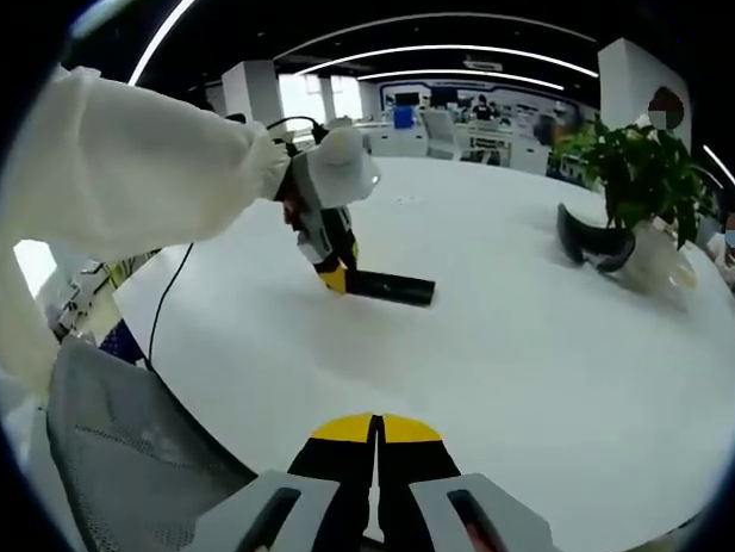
Work out how far the desk at <528, 343> is from the camera's viewpoint. Use m. The desk at <528, 343> sits about 0.230 metres away.
camera to the remote control at <390, 287> distance pls
Use m. I'd estimate 0.316 metres.
is point <530, 239> more distant from the lens than point <418, 79> no
Given 0.53 metres, is point <467, 351> nearer the camera than that? yes
Which is the more faraway one, point <309, 166> or point <260, 359>? Point <260, 359> is farther.
What distance is point <311, 302> from the camera at, in m? Around 0.329 metres.
Tell me the distance from the viewpoint to point <547, 286>. Use m. It's 0.296 metres away.
Please determine how far apart the desk at <528, 343> and point <530, 239> are. Use m. Roughly 0.262 metres in a straight line.
